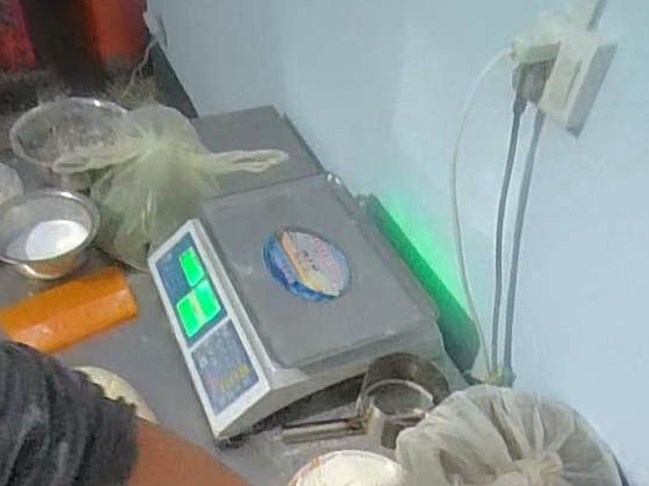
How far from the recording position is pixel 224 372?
0.836 meters

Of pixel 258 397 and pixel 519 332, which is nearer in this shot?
pixel 258 397

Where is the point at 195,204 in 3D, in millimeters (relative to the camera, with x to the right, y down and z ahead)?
(-200, -58, 1010)

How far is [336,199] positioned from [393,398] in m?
0.319

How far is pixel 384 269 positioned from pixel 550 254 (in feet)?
0.697

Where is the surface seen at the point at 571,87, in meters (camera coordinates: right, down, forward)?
(0.235, -0.147, 0.659)

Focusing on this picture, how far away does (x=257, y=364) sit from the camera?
812mm

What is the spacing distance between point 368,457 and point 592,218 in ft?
1.286

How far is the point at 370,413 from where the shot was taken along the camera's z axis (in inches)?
32.82

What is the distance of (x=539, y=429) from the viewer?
0.739 meters

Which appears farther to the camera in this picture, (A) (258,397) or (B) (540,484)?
(A) (258,397)

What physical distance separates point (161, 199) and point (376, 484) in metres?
0.539

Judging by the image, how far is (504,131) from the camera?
2.433 feet

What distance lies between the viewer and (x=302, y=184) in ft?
3.395

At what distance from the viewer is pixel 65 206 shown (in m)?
1.038

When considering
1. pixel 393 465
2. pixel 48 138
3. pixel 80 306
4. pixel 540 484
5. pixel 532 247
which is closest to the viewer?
pixel 540 484

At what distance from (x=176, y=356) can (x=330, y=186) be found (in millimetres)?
354

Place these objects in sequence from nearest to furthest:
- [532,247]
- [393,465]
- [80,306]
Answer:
[393,465]
[532,247]
[80,306]

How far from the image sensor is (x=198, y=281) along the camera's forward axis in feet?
3.070

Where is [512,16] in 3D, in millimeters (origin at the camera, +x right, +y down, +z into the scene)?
(199, -239, 737)

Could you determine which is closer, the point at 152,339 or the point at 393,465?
the point at 393,465

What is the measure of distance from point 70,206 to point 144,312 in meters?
0.217

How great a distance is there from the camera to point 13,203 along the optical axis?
1013 mm
